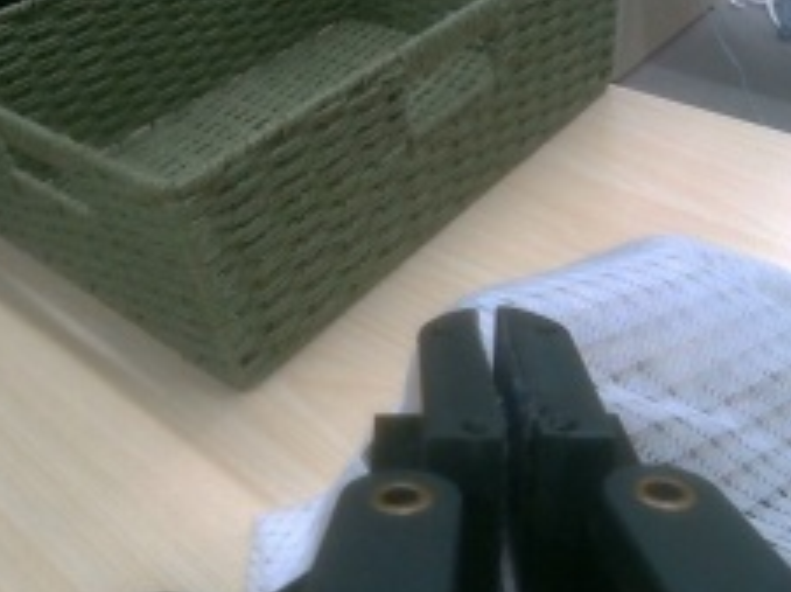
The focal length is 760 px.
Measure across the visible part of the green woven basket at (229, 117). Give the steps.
Actual size ~ 41.9 cm
Edge pixels: (11, 240), (615, 6)
Apparent size = sqrt((615 - 11)**2 + (240 - 6)**2) = 648 px
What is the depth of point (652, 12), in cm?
177.7
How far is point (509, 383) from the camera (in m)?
0.09
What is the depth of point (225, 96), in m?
0.59
